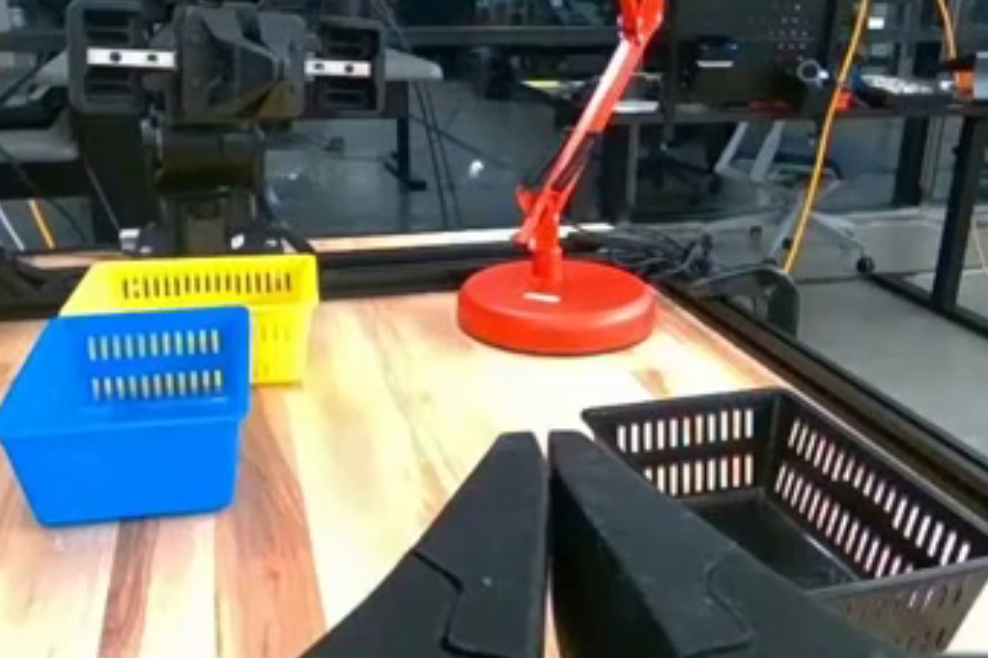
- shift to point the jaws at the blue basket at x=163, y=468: 15.3 centimeters to the left, 17.2 centimeters down.
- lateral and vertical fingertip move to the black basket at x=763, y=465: 14.3 centimeters to the right, 18.9 centimeters down.
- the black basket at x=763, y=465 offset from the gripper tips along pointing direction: 32.4 centimeters.
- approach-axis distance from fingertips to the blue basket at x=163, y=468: 29.2 centimeters.
